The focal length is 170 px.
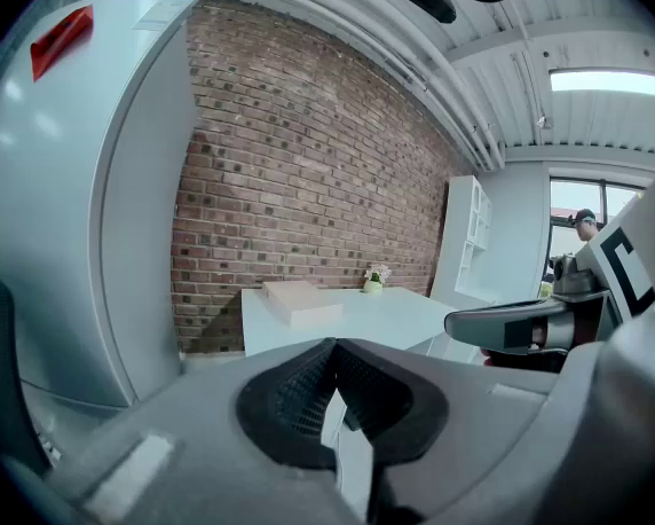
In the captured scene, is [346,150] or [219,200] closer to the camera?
[219,200]

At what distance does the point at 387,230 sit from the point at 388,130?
2.504ft

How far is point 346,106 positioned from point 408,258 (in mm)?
1249

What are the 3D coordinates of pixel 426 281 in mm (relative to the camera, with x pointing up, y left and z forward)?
(-206, -1038, 1660)

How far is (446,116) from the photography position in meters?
1.185

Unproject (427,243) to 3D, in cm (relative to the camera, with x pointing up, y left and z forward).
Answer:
(17.9, -97.8, 153.5)

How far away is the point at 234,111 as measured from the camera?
0.589 m

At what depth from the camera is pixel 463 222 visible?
1.372 metres

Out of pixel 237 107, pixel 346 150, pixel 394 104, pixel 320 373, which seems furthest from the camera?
pixel 394 104

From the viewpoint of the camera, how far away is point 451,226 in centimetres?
147.7

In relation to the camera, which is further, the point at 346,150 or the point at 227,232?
the point at 346,150

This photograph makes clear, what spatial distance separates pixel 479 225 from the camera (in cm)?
150.0

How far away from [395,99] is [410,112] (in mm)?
202

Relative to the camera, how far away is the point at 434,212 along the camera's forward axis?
1.504 metres

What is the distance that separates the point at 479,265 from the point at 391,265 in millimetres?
1678

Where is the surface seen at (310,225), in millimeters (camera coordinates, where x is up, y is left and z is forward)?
(202, 91, 919)

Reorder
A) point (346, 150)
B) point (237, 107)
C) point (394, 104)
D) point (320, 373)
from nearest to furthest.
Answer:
point (320, 373) → point (237, 107) → point (346, 150) → point (394, 104)

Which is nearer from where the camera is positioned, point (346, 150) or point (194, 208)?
point (194, 208)

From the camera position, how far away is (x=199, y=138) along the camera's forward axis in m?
0.558

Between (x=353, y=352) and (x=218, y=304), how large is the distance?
0.892m

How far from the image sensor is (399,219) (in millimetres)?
1253

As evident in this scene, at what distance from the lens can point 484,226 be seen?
1637 mm

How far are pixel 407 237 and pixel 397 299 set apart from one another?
57.9cm
